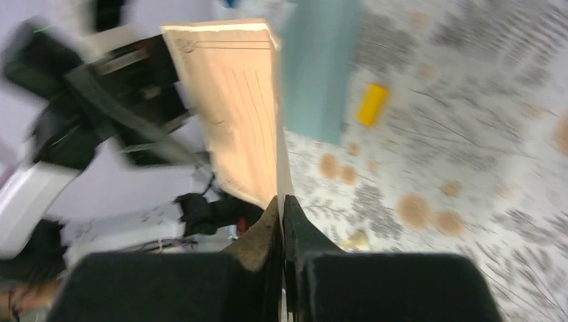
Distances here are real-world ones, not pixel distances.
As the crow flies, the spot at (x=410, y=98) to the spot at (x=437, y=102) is 3.2 cm.
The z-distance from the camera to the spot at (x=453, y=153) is 30.6 cm.
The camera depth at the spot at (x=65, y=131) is 32.5 cm.
